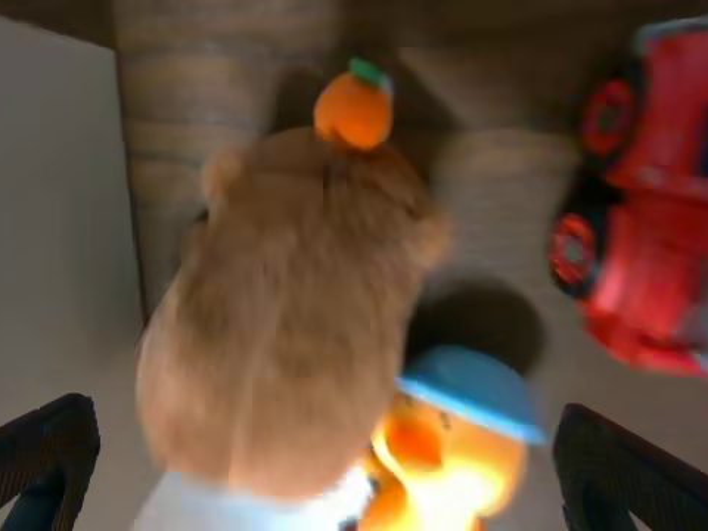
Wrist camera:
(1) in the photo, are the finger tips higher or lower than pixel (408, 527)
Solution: higher
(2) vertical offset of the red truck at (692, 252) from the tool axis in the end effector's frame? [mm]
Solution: 24 up
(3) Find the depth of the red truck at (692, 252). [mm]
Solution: 119
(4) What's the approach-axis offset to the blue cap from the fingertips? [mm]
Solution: 51
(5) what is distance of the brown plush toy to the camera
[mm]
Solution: 116
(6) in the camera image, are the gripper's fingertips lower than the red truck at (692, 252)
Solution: yes
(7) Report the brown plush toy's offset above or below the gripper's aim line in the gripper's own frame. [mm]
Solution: 13 up
